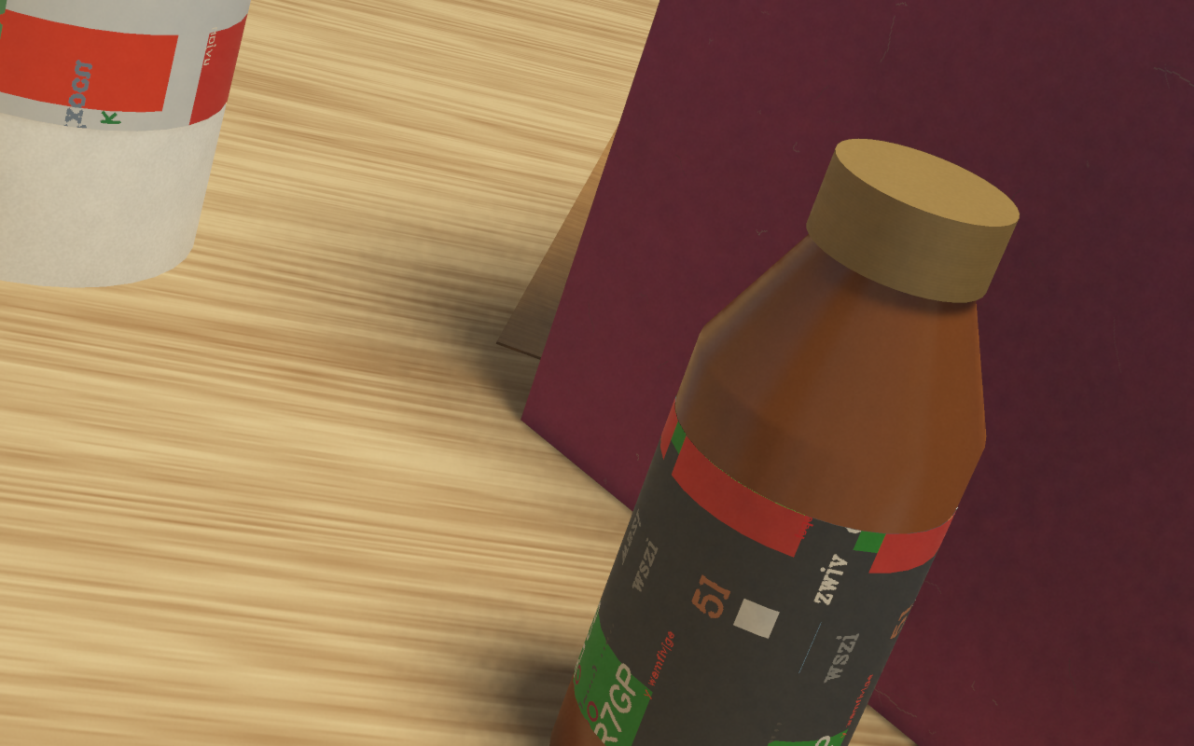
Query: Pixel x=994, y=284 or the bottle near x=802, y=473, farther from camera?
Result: pixel x=994, y=284
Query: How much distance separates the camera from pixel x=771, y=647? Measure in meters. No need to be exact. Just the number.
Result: 0.30
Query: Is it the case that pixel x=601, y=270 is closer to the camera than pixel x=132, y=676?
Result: no
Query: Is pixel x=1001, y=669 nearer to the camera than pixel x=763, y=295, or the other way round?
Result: pixel x=763, y=295
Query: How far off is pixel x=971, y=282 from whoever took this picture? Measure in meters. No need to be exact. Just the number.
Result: 0.28
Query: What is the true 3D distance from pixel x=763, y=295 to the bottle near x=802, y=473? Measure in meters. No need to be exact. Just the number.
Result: 0.03
